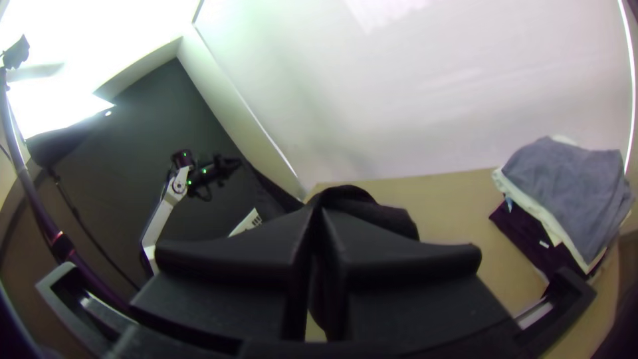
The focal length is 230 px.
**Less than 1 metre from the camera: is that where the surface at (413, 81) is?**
Yes.

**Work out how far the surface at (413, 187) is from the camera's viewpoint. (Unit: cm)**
72.9

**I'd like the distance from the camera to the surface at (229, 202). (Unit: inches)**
67.9

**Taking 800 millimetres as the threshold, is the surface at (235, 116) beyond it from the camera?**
Yes.

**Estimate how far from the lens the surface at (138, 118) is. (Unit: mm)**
1310

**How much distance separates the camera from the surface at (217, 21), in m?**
1.020

